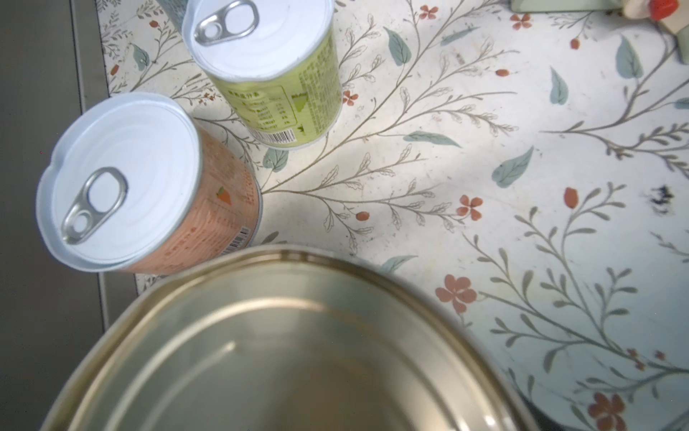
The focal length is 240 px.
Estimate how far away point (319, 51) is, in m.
0.113
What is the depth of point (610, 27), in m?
0.158
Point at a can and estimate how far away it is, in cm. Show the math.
Position in the image: (149, 198)
Endpoints: (146, 273), (152, 94)
Span in the image = sqrt((152 - 146)**2 + (273 - 94)**2) = 179 px
True span ~ 7.5 cm
Distance from the camera = focal length * true span / span in the image = 240 * 7.5 / 179 = 10.1 cm
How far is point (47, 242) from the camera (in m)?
0.099
